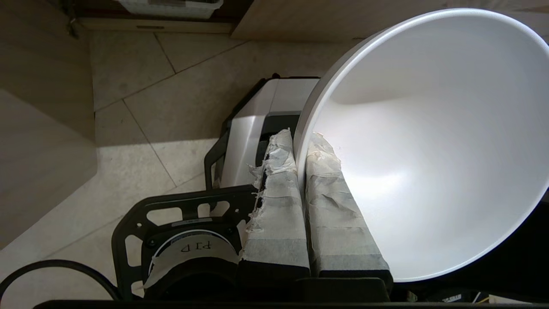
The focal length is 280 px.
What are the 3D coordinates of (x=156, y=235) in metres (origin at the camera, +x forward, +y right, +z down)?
(0.268, -0.114, 0.073)

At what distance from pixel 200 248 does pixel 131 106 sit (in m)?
0.790

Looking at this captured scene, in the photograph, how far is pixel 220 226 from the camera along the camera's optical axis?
0.285 meters

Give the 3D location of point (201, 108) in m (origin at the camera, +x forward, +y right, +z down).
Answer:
(0.943, -0.247, -0.170)

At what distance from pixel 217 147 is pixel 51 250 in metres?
0.674

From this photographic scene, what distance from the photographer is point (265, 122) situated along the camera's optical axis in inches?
29.97

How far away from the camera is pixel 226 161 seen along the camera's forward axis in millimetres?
775

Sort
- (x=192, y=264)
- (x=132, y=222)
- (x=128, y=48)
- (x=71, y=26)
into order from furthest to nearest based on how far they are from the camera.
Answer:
(x=128, y=48), (x=71, y=26), (x=132, y=222), (x=192, y=264)

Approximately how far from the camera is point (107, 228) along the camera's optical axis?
938mm

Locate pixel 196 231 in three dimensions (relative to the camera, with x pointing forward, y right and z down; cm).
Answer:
(27.7, -7.8, 7.2)

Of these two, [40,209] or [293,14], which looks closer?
[40,209]

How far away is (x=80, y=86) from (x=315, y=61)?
737mm

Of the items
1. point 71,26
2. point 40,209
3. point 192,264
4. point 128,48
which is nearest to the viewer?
point 192,264

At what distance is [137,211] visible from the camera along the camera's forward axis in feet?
0.912

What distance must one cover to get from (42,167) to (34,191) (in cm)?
5.0

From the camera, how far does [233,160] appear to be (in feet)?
2.516

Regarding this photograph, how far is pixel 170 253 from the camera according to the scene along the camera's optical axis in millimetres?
233

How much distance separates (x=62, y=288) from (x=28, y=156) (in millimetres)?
701

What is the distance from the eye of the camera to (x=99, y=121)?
0.864 m

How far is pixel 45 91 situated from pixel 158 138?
388mm

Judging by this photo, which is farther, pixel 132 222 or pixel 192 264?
pixel 132 222

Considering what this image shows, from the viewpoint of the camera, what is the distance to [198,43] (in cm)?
89.9
